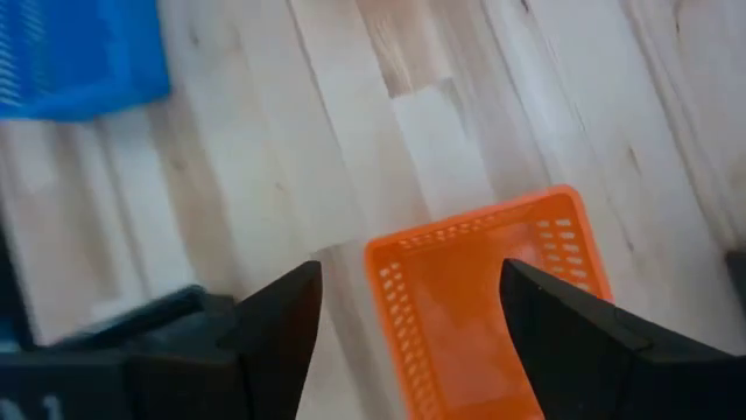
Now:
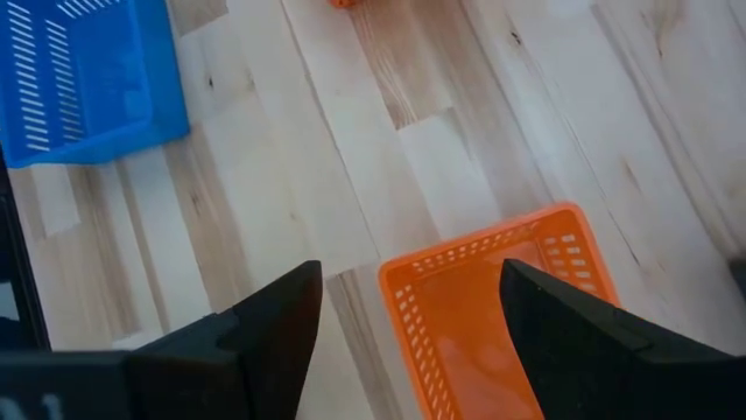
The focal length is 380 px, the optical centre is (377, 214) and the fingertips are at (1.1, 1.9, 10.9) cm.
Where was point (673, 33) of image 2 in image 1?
[692, 6]
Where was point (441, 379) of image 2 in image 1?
[423, 358]
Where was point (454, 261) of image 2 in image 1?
[443, 240]
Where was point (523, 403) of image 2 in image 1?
[508, 381]
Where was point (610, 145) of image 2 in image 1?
[613, 126]
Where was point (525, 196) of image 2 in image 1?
[521, 175]
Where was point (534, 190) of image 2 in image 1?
[531, 170]
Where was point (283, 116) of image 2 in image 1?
[272, 79]
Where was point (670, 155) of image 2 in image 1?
[676, 139]
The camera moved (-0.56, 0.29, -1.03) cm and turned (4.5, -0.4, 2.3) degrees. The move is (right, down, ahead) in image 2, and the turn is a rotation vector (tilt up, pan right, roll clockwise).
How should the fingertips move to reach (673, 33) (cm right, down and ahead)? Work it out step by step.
Match in image 1: (692, 6)
Lens distortion: small
With the camera's turn undone = (692, 6) rotated by (-4.5, 0.4, -2.3) degrees = (676, 30)
Disparity in x = 676 - 673 = 3 px, too small to triangulate
Estimated depth ≈ 24.7 cm
Right of the camera ≈ 19.5 cm
Down from the camera ≈ -11.9 cm
Offset = (right, down, depth) - fingertips = (19.5, -11.9, 24.7) - (1.1, 1.9, 10.9) = (18.4, -13.8, 13.8) cm
Between the fingers? no
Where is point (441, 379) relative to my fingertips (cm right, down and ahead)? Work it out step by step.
Match in image 1: (423, 358)
Lens distortion: small
With the camera's turn undone = (423, 358) rotated by (-4.5, 0.4, -2.3) degrees = (434, 391)
Disparity in y = 391 - 379 = 12 px
Pixels from centre = 391 - 214 = 177 px
Depth = (focal length × move down - pixels from centre × move ahead) / disparity = (380 × 0.29 - 177 × (-1.03)) / 12 = (110.2 - (-182.31)) / 12 = 292.51 / 12 = 24.4 cm
Right of the camera = (x - centre x) × depth / focal length = (441 - 377) × 24.4 / 380 = 4.1 cm
Down from the camera = (y - centre y) × depth / focal length = (379 - 214) × 24.4 / 380 = 10.6 cm
Offset = (right, down, depth) - fingertips = (4.1, 10.6, 24.4) - (1.1, 1.9, 10.9) = (3.0, 8.7, 13.5) cm
Between the fingers? no
